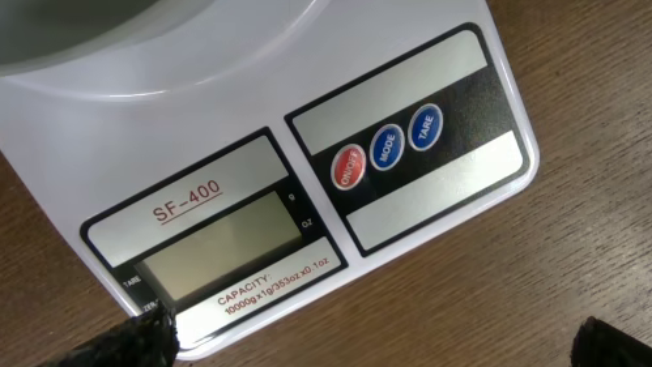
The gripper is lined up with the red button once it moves 10mm left and 19mm up.
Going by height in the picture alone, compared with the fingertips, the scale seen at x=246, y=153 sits higher.
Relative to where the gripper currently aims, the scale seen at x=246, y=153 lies 42mm left and 23mm up.
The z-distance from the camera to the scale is 134mm.
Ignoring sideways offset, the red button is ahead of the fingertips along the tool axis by 60mm.
